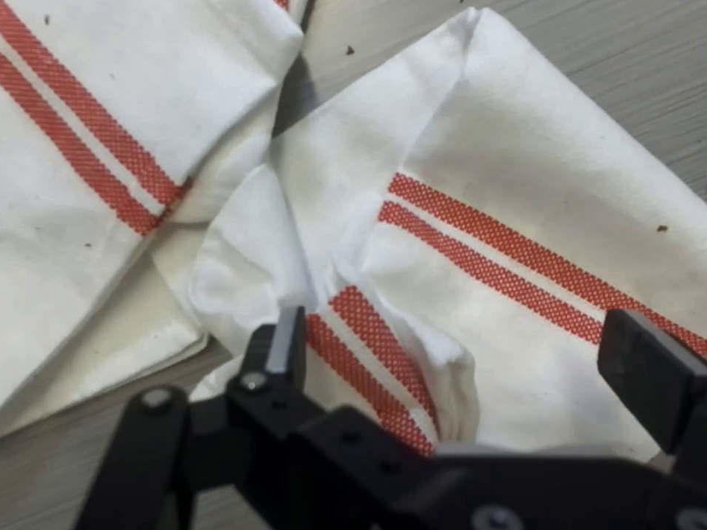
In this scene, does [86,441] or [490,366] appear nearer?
[490,366]

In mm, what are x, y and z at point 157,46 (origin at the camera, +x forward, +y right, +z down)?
(190, -69, -77)

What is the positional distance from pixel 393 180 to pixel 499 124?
42mm

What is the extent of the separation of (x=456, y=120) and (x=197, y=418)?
127mm

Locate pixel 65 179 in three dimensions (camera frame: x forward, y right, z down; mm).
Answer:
(196, -105, -31)

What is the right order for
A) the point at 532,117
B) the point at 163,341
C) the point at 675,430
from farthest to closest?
the point at 163,341 → the point at 532,117 → the point at 675,430

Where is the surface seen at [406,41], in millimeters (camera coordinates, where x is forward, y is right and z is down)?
(207, 20, -85)

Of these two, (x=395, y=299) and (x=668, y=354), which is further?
(x=395, y=299)

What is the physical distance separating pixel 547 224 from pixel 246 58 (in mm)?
121

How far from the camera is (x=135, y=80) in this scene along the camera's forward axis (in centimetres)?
19.2

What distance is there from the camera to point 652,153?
0.687 ft

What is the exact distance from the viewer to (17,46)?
0.196m

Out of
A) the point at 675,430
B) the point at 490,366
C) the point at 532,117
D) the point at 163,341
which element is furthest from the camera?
the point at 163,341

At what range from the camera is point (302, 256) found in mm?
191

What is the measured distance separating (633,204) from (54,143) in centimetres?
20.5

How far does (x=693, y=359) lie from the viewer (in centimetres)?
13.0

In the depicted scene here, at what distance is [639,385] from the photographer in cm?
14.1

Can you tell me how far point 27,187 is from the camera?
0.198 metres

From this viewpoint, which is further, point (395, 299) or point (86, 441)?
point (86, 441)

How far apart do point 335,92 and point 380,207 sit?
51mm

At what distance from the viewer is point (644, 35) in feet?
0.671

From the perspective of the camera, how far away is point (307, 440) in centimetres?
9.1

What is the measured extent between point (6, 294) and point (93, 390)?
0.051 metres
